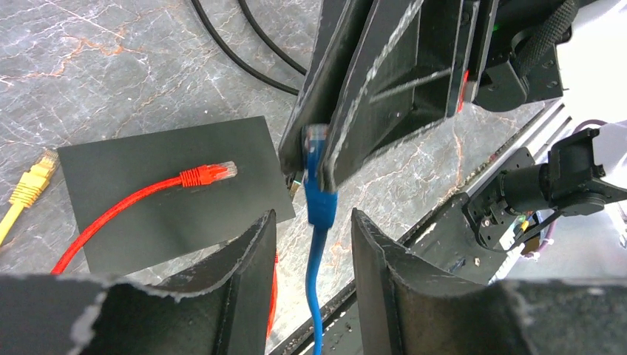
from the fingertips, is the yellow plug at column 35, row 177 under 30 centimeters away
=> Yep.
